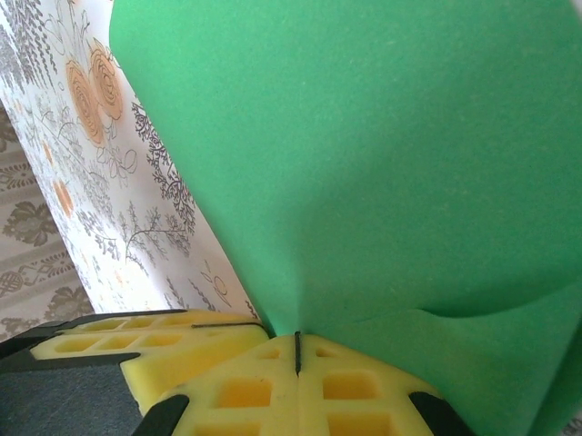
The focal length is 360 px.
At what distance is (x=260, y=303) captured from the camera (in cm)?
10.5

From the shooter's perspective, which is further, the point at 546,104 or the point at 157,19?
the point at 157,19

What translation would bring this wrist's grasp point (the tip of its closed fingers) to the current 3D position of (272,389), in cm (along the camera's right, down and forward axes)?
(-0.5, -0.4, -2.7)

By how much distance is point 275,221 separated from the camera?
0.082 meters

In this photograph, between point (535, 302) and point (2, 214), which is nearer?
point (535, 302)

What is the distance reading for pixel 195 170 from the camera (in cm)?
10.3

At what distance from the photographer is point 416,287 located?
0.197ft

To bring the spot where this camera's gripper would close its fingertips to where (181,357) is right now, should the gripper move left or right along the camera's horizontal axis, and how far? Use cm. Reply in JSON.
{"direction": "left", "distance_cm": 2.9}

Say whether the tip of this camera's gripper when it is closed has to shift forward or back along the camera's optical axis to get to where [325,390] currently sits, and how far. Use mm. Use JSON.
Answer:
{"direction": "back", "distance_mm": 27}

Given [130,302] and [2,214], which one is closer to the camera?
[130,302]

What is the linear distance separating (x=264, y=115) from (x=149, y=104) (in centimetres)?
5.4

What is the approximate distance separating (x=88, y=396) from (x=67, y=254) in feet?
1.825

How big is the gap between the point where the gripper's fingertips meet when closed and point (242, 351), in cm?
1.6

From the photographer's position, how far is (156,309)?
0.209m

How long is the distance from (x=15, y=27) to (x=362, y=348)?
279mm

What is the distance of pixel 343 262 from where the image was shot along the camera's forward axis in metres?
0.071

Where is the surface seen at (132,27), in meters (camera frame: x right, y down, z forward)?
(-0.043, -0.051, 0.094)

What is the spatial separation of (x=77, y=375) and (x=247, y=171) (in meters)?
0.060

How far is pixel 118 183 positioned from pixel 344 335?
0.463 ft

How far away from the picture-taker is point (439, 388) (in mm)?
62

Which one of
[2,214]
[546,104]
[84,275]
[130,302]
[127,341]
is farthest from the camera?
[2,214]

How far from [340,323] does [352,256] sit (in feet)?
0.065

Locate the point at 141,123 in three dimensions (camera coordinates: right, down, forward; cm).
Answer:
(-5.4, -3.3, 12.6)

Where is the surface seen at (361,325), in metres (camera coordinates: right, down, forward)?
(0.014, 0.023, 0.074)

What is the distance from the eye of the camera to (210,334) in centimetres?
9.8

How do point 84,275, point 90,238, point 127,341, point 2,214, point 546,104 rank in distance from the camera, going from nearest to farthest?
1. point 546,104
2. point 127,341
3. point 90,238
4. point 84,275
5. point 2,214

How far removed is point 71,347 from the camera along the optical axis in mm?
97
